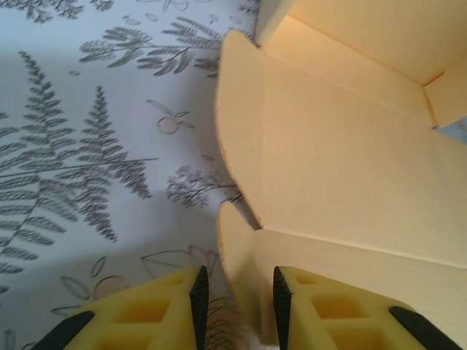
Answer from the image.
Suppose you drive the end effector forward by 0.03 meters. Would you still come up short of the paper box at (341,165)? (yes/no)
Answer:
yes
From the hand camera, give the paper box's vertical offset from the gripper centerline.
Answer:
That's 0.010 meters up, gripper frame.
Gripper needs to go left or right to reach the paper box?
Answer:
Right!
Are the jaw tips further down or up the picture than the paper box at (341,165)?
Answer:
The jaw tips are further down in the picture.
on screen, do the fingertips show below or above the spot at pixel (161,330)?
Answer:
The fingertips appear above the spot at pixel (161,330) in the shot.
